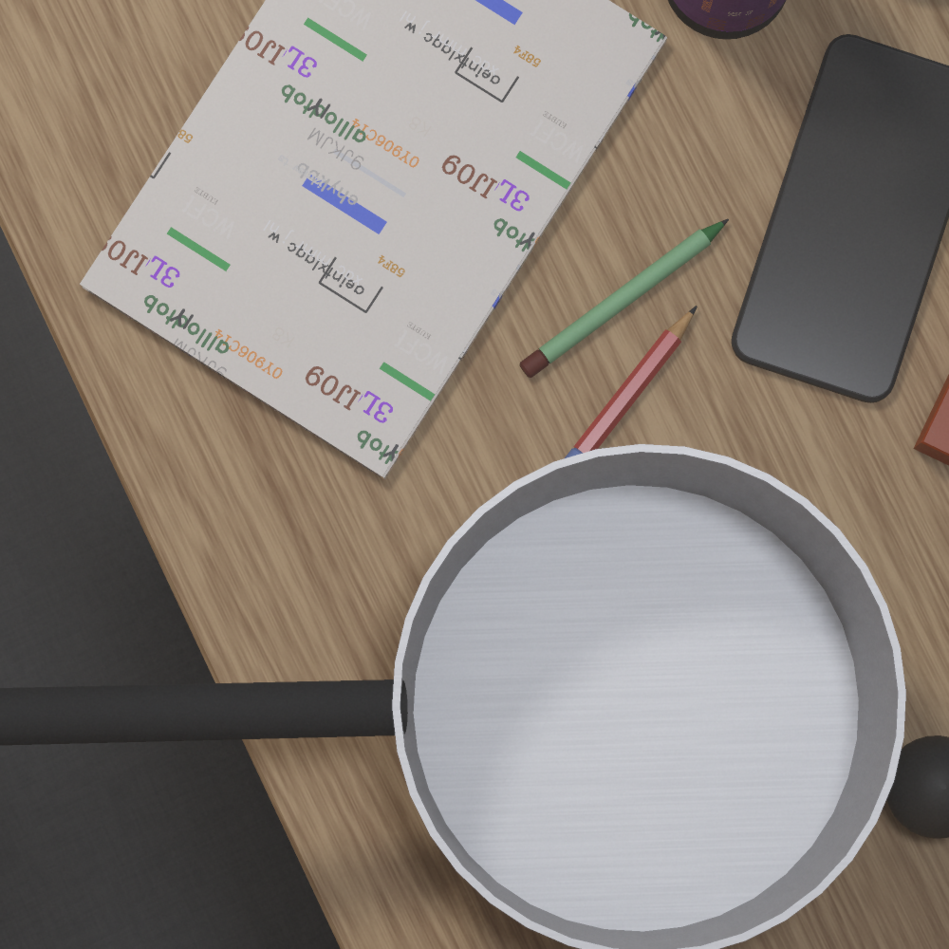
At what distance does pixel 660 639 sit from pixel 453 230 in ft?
0.639

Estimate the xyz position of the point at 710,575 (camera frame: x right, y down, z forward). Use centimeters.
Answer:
(10.0, 4.3, 141.8)

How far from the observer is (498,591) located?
4.650 ft

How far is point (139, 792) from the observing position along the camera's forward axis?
2147 millimetres

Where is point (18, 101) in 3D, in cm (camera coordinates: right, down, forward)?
(-19.6, -16.1, 144.2)

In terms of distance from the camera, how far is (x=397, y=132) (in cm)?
143.0

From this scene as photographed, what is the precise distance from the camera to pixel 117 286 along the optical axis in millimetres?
1424

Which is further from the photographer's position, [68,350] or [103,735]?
[68,350]

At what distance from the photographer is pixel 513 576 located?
1418mm

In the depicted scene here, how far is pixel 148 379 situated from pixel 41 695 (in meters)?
0.197

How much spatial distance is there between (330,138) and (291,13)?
57 mm

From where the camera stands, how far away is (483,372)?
56.32 inches

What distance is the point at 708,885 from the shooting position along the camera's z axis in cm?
140.6

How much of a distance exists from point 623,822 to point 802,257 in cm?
25.2

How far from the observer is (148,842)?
2144mm

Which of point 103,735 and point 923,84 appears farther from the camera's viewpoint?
point 923,84
